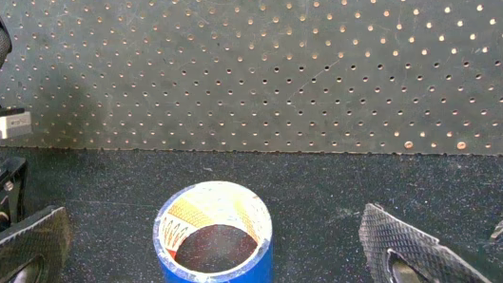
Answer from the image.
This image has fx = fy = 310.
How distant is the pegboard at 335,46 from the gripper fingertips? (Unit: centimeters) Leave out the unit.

25.7

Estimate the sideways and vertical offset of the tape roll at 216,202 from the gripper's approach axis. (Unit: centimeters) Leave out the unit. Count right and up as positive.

-0.2, -12.2

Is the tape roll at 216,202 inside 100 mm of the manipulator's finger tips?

No.

